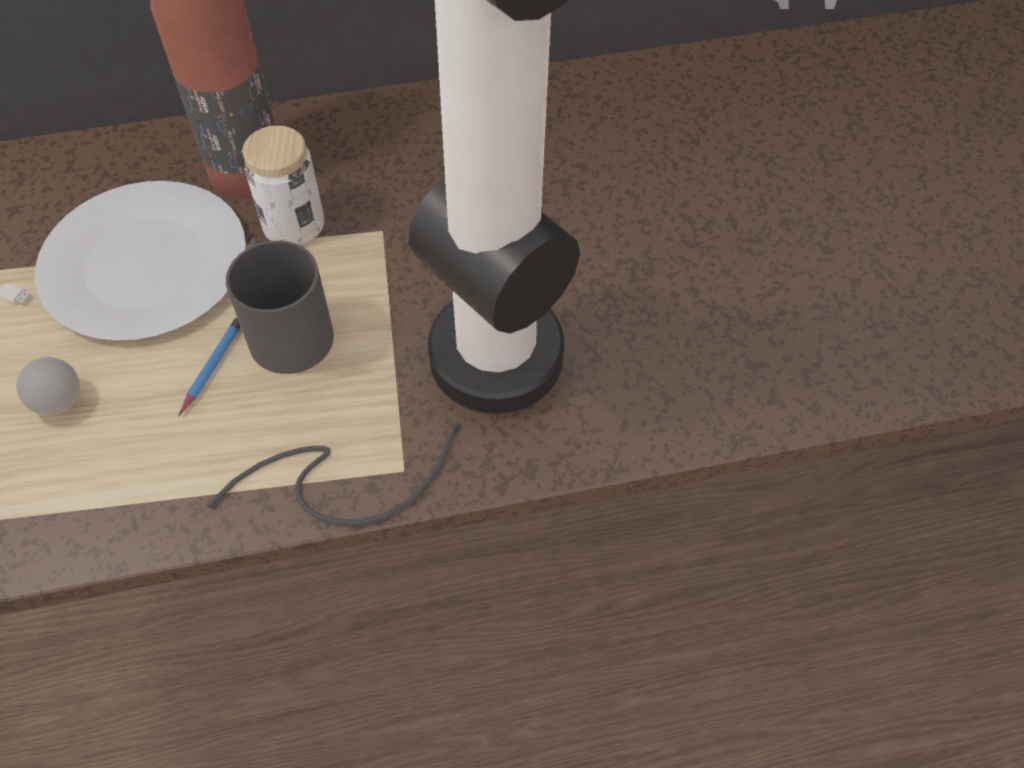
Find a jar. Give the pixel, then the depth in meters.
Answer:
(283, 184), 1.060 meters

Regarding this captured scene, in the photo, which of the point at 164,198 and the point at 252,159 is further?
the point at 164,198

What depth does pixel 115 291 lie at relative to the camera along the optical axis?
1106mm

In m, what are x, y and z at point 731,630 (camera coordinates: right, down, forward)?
(0.398, 0.447, 1.886)

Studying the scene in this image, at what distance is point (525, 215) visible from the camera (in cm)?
84.2

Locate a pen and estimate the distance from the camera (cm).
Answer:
[211,364], 104.7 cm

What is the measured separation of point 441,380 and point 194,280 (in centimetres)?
30.6

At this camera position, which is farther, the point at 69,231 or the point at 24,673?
the point at 24,673

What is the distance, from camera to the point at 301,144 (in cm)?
106.2

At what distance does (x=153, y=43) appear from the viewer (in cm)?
131.2

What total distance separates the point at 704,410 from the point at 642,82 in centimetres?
48.0

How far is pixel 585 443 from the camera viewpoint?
3.310ft

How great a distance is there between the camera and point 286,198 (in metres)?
1.077

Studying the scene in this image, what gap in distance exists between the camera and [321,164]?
47.81 inches

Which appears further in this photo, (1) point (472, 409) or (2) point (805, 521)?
(2) point (805, 521)

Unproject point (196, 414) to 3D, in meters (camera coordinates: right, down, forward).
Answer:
(-0.311, 0.030, 1.026)

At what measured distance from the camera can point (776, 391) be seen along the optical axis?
1.041 m

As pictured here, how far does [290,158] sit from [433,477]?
35.6 centimetres

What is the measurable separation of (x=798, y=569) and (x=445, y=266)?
1292 millimetres
